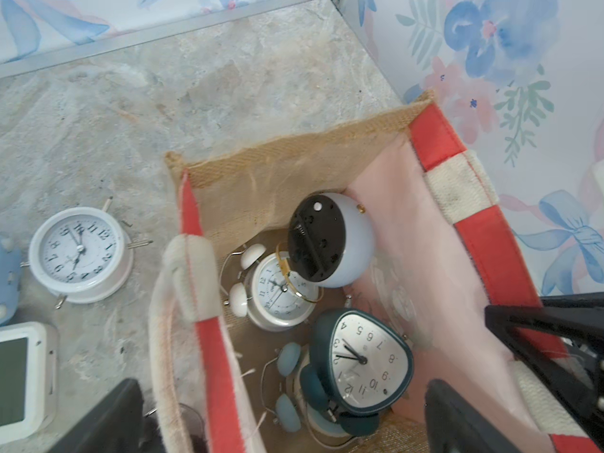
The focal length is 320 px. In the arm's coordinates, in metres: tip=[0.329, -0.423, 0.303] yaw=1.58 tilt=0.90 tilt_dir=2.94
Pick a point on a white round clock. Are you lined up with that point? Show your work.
White round clock: at (78, 255)
Going straight down, the gripper lands at: (225, 366)
Error right in the picture ≈ -0.152 m
Error up in the picture ≈ 0.095 m
Picture right, in the arm's axes = (cos(yaw), sin(yaw)) = (cos(1.58), sin(1.58)) = (-0.009, 1.000)
Picture up, in the arm's axes = (-sin(yaw), cos(yaw)) = (-1.000, -0.009)
Move = error right × picture right + error up × picture up = -0.152 × (-0.009, 1.000) + 0.095 × (-1.000, -0.009) = (-0.094, -0.153) m
New position = tip + move = (0.329, -0.423) + (-0.094, -0.153) = (0.235, -0.576) m
Length of the move = √((-0.094)² + (-0.153)²) = 0.180 m
Lined up (within 0.02 m)? 0.180 ≥ 0.02, so no
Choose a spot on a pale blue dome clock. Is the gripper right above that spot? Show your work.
Pale blue dome clock: at (345, 241)
Going straight down, the gripper lands at: (225, 366)
Error right in the picture ≈ 0.089 m
Error up in the picture ≈ 0.097 m
Picture right, in the arm's axes = (cos(yaw), sin(yaw)) = (cos(1.58), sin(1.58)) = (-0.009, 1.000)
Picture up, in the arm's axes = (-sin(yaw), cos(yaw)) = (-1.000, -0.009)
Move = error right × picture right + error up × picture up = 0.089 × (-0.009, 1.000) + 0.097 × (-1.000, -0.009) = (-0.098, 0.088) m
New position = tip + move = (0.329, -0.423) + (-0.098, 0.088) = (0.231, -0.335) m
Length of the move = √((-0.098)² + 0.088²) = 0.132 m
Lined up (within 0.02 m)? 0.132 ≥ 0.02, so no
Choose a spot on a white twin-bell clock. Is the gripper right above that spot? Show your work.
White twin-bell clock: at (274, 296)
Going straight down, the gripper lands at: (225, 366)
Error right in the picture ≈ 0.045 m
Error up in the picture ≈ 0.066 m
Picture right, in the arm's axes = (cos(yaw), sin(yaw)) = (cos(1.58), sin(1.58)) = (-0.009, 1.000)
Picture up, in the arm's axes = (-sin(yaw), cos(yaw)) = (-1.000, -0.009)
Move = error right × picture right + error up × picture up = 0.045 × (-0.009, 1.000) + 0.066 × (-1.000, -0.009) = (-0.066, 0.044) m
New position = tip + move = (0.329, -0.423) + (-0.066, 0.044) = (0.263, -0.379) m
Length of the move = √((-0.066)² + 0.044²) = 0.079 m
Lined up (within 0.02 m)? 0.079 ≥ 0.02, so no
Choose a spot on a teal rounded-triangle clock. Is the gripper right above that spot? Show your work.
Teal rounded-triangle clock: at (361, 360)
Going straight down, the gripper lands at: (225, 366)
Error right in the picture ≈ 0.113 m
Error up in the picture ≈ 0.005 m
Picture right, in the arm's axes = (cos(yaw), sin(yaw)) = (cos(1.58), sin(1.58)) = (-0.009, 1.000)
Picture up, in the arm's axes = (-sin(yaw), cos(yaw)) = (-1.000, -0.009)
Move = error right × picture right + error up × picture up = 0.113 × (-0.009, 1.000) + 0.005 × (-1.000, -0.009) = (-0.006, 0.113) m
New position = tip + move = (0.329, -0.423) + (-0.006, 0.113) = (0.323, -0.310) m
Length of the move = √((-0.006)² + 0.113²) = 0.113 m
Lined up (within 0.02 m)? 0.113 ≥ 0.02, so no
